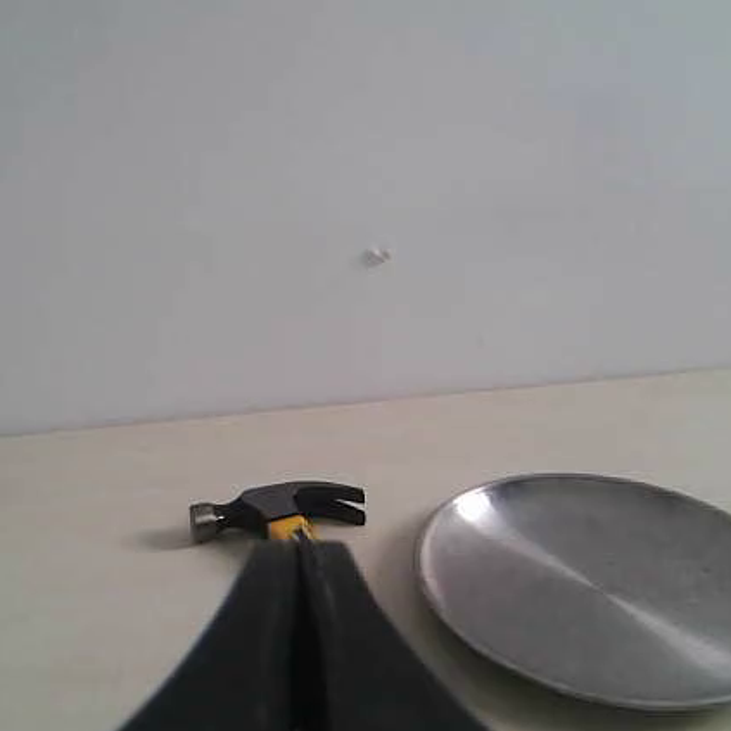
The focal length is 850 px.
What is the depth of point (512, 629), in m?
0.43
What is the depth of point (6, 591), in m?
0.48
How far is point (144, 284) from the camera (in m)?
0.64
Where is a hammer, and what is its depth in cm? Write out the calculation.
Pixel: (277, 510)
Opposite edges: (190, 523), (363, 501)
Size in the image = √((363 - 190)² + (523 - 501)²) = 174 px
Actual size ≈ 10.9 cm
Distance from the camera = focal length · actual size / size in the image = 850 · 10.9 / 174 = 53.2 cm
